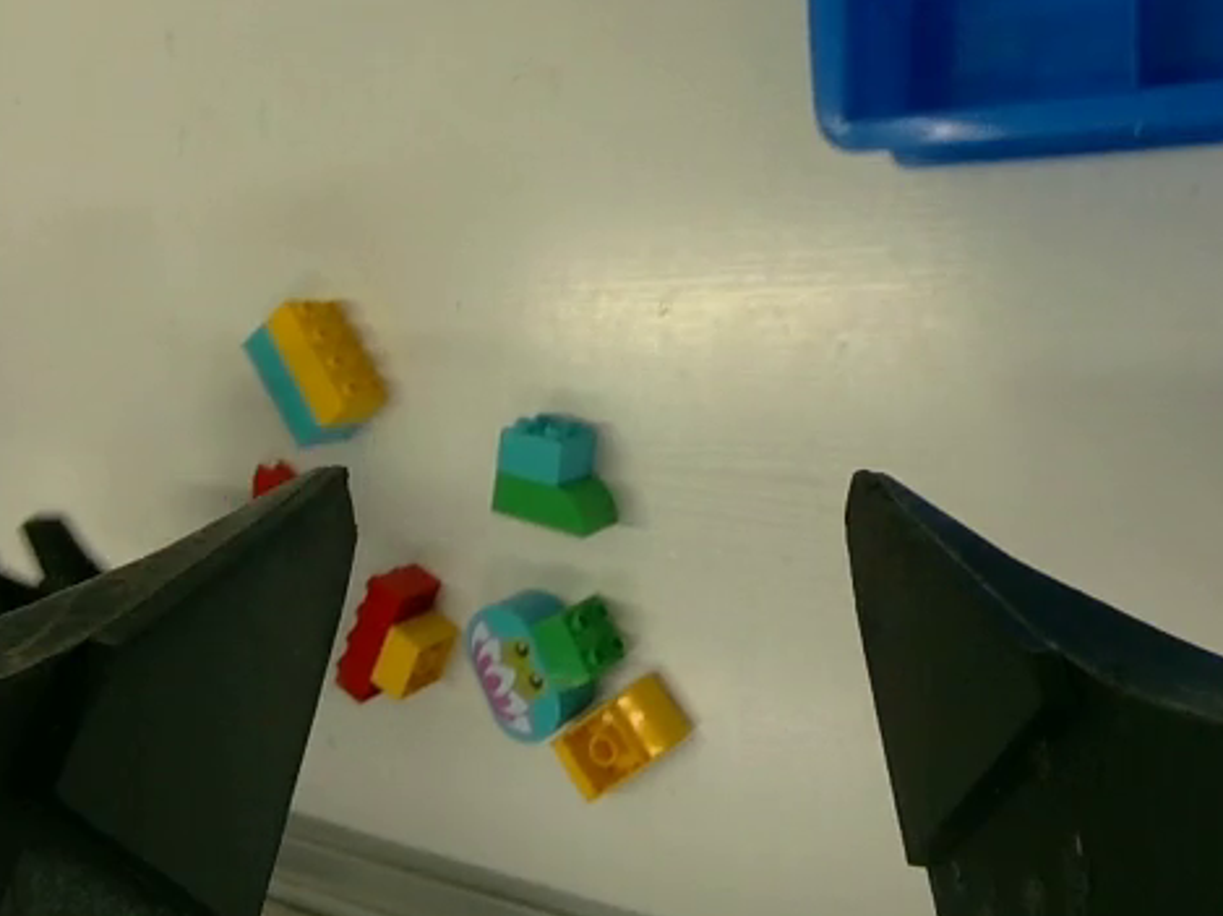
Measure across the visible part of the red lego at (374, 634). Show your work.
True span ~ 7.0 cm
Edges: (341, 687), (416, 567)
Span in pixels = sqrt((416 - 341)**2 + (687 - 567)**2) = 142 px
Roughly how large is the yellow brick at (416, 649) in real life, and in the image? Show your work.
True span ~ 4.3 cm
Edges: (394, 694), (436, 610)
Span in pixels = sqrt((436 - 394)**2 + (694 - 610)**2) = 94 px
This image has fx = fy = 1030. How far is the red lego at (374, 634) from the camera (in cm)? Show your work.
Depth = focal length * true span / span in pixels = 1030 * 7.0 / 142 = 50.8 cm
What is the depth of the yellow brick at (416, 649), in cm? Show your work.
Depth = focal length * true span / span in pixels = 1030 * 4.3 / 94 = 47.1 cm
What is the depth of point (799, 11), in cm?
41.0
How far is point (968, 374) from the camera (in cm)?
38.7
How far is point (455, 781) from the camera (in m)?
0.511
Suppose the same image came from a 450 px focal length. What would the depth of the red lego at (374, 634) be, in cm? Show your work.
Depth = focal length * true span / span in pixels = 450 * 7.0 / 142 = 22.2 cm
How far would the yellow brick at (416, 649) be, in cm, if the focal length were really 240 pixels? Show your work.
Depth = focal length * true span / span in pixels = 240 * 4.3 / 94 = 11.0 cm
